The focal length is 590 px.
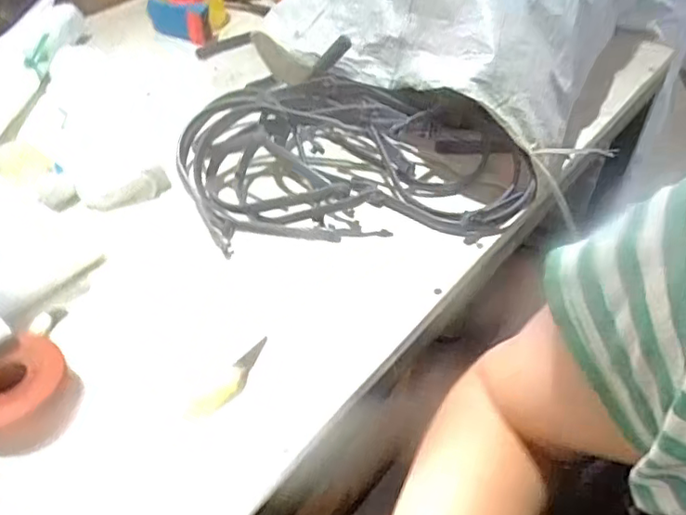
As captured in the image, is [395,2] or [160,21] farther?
[160,21]

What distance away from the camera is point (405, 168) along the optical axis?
0.823 metres

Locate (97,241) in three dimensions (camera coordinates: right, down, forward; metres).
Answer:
(-0.301, -0.019, 0.725)

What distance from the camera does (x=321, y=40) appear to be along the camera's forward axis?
926mm

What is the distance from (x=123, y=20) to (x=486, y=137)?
0.783 metres

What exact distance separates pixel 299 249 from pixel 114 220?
241 mm

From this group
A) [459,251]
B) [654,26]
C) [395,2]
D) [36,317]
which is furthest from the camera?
[654,26]

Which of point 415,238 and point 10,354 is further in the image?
point 415,238

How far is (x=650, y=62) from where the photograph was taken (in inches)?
40.27

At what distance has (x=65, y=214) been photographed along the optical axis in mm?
740

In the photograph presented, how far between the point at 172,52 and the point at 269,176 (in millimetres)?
428

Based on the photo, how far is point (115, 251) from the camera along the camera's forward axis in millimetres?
723

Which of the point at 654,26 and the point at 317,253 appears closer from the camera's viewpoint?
the point at 317,253

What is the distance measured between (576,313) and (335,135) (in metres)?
0.609

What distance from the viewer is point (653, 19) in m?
1.117

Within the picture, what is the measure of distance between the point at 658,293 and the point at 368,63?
0.687 metres

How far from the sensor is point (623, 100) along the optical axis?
35.39 inches

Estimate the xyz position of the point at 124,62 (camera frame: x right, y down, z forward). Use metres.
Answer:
(-0.406, -0.363, 1.101)

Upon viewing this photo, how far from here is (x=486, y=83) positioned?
66.6 centimetres

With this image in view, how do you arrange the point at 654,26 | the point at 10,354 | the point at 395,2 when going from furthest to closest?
the point at 654,26, the point at 395,2, the point at 10,354

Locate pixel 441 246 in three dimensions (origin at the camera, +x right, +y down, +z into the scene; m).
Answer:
(0.121, -0.014, 0.727)

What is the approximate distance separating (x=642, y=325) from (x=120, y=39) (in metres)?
1.192

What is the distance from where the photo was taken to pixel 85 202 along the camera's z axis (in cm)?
77.6
